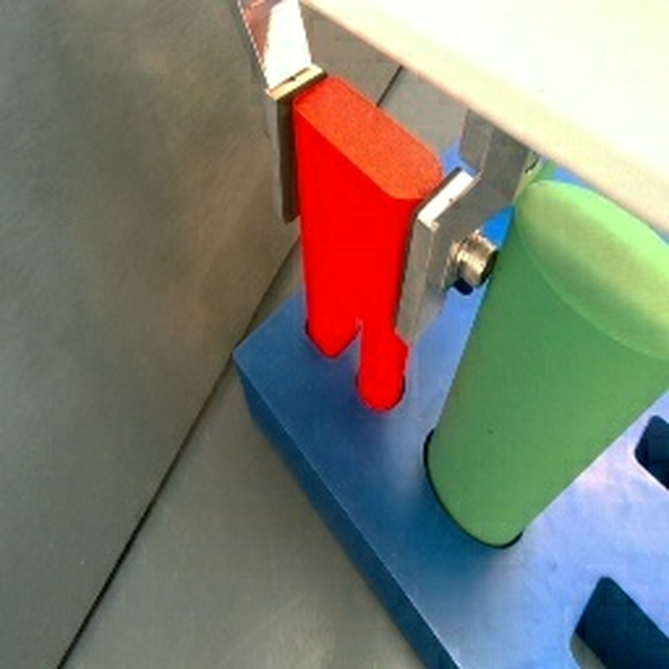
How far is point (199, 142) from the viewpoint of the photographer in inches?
9.73

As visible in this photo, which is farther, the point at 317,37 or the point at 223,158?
the point at 317,37

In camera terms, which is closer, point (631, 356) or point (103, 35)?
point (631, 356)

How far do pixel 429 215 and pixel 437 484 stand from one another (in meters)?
0.088

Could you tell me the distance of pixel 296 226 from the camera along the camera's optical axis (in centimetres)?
29.2

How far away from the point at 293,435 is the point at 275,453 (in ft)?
0.143

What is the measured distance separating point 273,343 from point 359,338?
44mm

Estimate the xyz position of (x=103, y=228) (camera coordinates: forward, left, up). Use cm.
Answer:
(20.7, 11.4, 4.2)

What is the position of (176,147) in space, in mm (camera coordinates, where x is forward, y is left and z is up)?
(237, 87, 83)

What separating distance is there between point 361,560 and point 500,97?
15.3 cm

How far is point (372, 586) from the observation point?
187 millimetres

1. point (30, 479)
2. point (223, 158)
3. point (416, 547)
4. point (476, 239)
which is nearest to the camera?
point (476, 239)

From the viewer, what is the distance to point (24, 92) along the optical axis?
0.190 m

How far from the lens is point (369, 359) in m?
0.164

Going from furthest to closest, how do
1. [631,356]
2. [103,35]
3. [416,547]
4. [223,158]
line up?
[223,158]
[103,35]
[416,547]
[631,356]

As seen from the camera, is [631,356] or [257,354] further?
[257,354]

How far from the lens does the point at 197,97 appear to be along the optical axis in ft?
0.815

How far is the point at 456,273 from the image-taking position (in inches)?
4.79

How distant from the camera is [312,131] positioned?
130 millimetres

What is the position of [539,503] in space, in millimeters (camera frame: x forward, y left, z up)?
(129, -68, -40)

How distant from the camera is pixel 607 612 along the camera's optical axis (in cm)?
16.3

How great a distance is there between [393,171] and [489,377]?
5.1 centimetres

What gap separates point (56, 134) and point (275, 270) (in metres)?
0.132
